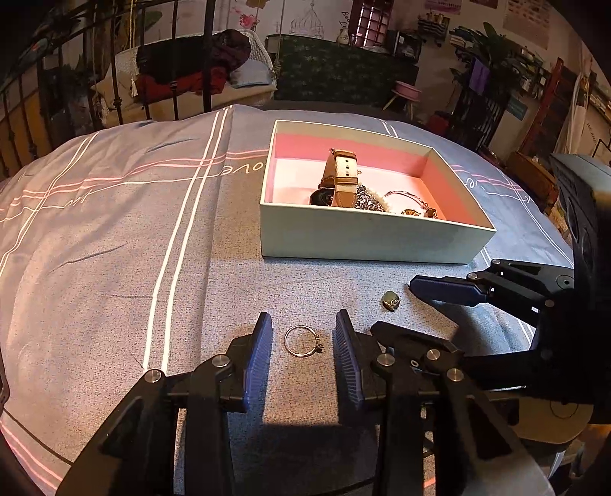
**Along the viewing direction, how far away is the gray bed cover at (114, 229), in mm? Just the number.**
172

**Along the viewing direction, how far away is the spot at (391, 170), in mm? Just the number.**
276

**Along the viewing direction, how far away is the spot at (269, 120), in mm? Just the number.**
340

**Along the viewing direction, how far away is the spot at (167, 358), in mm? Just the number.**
114

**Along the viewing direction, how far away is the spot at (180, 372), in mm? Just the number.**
110

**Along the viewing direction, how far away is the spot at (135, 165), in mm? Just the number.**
246

